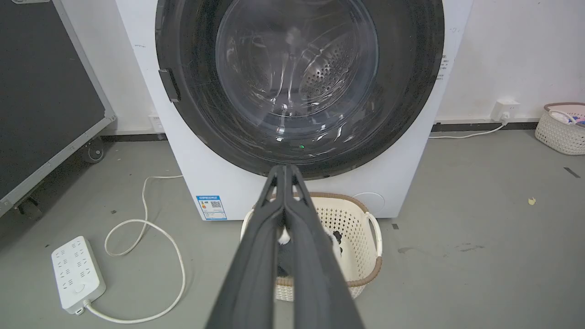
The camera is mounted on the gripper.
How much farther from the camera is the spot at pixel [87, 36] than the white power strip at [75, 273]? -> It's 0.294 meters deeper.
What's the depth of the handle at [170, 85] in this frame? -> Roughly 0.402 meters from the viewpoint.
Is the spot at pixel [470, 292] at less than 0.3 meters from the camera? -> nope
